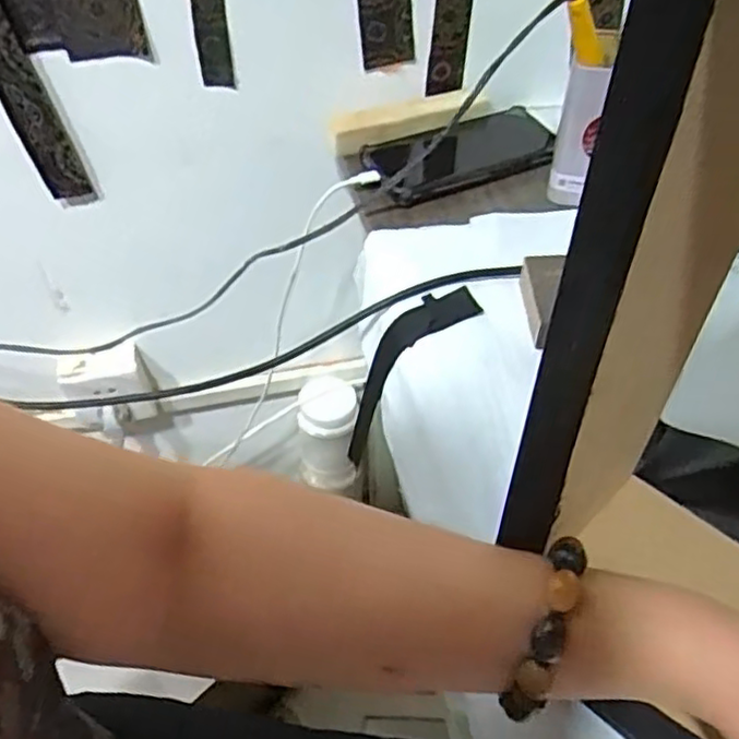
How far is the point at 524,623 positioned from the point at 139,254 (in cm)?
58.6

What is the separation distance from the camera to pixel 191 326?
0.84 meters

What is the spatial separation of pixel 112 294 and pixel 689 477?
0.59 meters

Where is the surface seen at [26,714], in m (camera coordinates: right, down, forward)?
(-0.104, 0.105, 0.212)

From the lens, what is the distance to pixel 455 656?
0.906ft

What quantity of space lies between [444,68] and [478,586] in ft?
1.73

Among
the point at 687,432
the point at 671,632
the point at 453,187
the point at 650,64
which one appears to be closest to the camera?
the point at 650,64

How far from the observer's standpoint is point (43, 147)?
2.081 feet

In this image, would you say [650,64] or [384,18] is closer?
[650,64]

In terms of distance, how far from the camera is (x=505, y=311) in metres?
0.52

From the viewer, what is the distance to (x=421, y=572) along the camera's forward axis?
0.28 meters

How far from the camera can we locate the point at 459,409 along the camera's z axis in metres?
0.48

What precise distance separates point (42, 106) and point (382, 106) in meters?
0.28

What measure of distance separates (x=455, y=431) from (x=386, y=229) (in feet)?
0.65

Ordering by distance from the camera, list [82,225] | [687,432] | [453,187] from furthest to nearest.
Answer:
[82,225]
[453,187]
[687,432]

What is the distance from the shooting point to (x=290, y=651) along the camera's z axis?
28.0cm

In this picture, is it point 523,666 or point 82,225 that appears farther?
point 82,225

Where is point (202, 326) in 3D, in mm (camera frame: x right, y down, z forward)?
(-192, -48, 838)

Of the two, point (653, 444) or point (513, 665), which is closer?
point (513, 665)

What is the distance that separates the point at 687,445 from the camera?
44.4 centimetres

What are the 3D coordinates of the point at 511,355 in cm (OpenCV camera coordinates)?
(9.6, -0.9, 49.5)

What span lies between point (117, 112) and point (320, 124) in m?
0.17

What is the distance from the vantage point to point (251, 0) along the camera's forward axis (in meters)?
0.60
